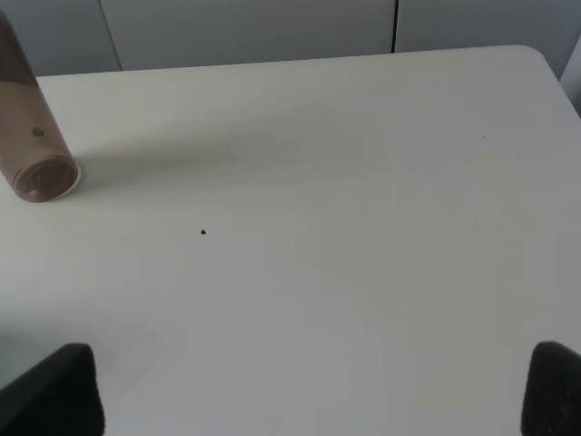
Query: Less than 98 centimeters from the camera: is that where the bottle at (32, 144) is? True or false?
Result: true
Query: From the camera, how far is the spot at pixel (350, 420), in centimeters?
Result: 35.2 centimeters
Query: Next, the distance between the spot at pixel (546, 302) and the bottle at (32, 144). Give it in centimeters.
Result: 42.9 centimeters
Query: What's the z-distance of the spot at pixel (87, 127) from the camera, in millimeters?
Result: 587 millimeters
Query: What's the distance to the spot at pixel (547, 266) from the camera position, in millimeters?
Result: 431 millimeters
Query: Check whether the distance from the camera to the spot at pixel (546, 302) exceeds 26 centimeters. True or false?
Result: true
